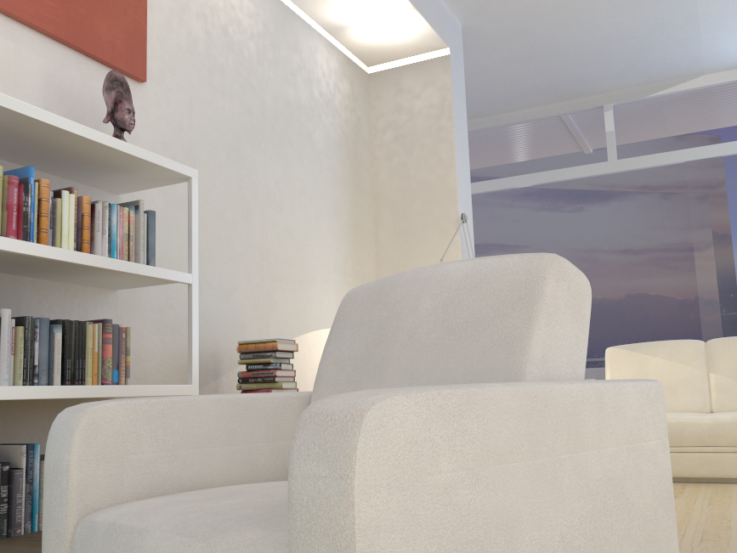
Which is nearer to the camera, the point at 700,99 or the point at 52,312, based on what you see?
the point at 52,312

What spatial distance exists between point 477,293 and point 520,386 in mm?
465

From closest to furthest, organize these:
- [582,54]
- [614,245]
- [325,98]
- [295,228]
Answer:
[295,228], [325,98], [582,54], [614,245]

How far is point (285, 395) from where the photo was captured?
1788 mm

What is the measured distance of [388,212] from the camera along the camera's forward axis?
6.00m

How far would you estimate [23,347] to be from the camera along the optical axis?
2.45 meters

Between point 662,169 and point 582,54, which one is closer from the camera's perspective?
point 582,54

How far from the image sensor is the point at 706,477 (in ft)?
14.1

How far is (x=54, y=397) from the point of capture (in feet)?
8.08

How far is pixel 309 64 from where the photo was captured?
17.4 ft

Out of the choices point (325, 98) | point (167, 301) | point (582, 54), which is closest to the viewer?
point (167, 301)

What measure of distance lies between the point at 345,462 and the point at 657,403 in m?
0.80

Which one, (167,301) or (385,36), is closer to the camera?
(167,301)

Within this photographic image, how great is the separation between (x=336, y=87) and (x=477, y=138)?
3.58 metres

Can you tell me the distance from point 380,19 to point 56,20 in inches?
110

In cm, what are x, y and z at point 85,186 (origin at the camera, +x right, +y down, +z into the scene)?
(-124, -39, 329)

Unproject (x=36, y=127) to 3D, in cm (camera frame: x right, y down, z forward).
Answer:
(-115, -51, 259)

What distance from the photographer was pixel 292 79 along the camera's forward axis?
5067mm

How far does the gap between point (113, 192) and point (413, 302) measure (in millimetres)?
2192

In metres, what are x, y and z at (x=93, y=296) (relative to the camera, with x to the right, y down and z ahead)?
(-1.20, 0.09, 3.27)

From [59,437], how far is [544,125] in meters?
7.81

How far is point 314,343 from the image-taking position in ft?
16.4

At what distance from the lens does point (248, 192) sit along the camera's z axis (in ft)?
14.6
